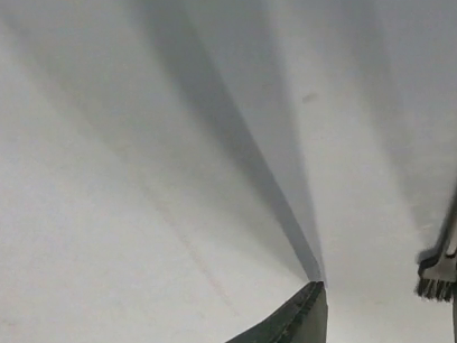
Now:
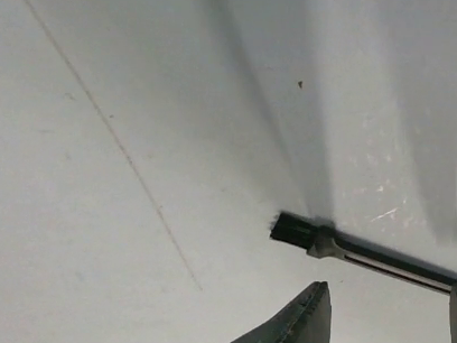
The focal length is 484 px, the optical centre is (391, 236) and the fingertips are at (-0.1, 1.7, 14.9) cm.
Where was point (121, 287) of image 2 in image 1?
[160, 314]
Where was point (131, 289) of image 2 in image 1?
[170, 316]
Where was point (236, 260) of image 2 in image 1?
[268, 285]
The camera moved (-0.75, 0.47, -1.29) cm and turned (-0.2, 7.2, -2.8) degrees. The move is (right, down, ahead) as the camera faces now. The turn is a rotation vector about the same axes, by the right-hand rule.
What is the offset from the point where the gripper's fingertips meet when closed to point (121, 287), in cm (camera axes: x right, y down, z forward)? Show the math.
In image 1: (160, 314)
Lens distortion: small
Corrected for the turn = (160, 314) rotated by (0.2, -7.2, 2.8) degrees = (76, 304)
Parallax in x = 76 − 121 = -45 px
Pixels from centre = 76 − 391 = -315 px
Depth = (focal length × move right − pixels from centre × move ahead) / parallax = (484 × (-0.75) − (-315) × (-1.29)) / (-45) = (-363 − 406.35) / (-45) = -769.35 / (-45) = 17.1 cm
Right of the camera = (x − centre x) × depth / focal length = (121 − 391) × 17.1 / 484 = -9.5 cm
Down from the camera = (y − centre y) × depth / focal length = (287 − 236) × 17.1 / 484 = 1.8 cm
From the fingertips = (right, down, depth) − fingertips = (-9.5, 1.8, 17.1) − (-0.1, 1.7, 14.9) = (-9.4, 0.1, 2.2) cm
If I closed now, would that point be between the fingertips? no
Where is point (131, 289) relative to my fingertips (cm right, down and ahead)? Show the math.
In image 1: (170, 316)
Lens distortion: small
Corrected for the turn = (170, 316) rotated by (0.2, -7.2, 2.8) degrees = (88, 307)
Parallax in x = 88 − 131 = -43 px
Pixels from centre = 88 − 391 = -303 px
Depth = (focal length × move right − pixels from centre × move ahead) / parallax = (484 × (-0.75) − (-303) × (-1.29)) / (-43) = (-363 − 390.87) / (-43) = -753.87 / (-43) = 17.5 cm
Right of the camera = (x − centre x) × depth / focal length = (131 − 391) × 17.5 / 484 = -9.4 cm
Down from the camera = (y − centre y) × depth / focal length = (289 − 236) × 17.5 / 484 = 1.9 cm
From the fingertips = (right, down, depth) − fingertips = (-9.4, 1.9, 17.5) − (-0.1, 1.7, 14.9) = (-9.3, 0.2, 2.6) cm
If I closed now, would that point be between the fingertips? no
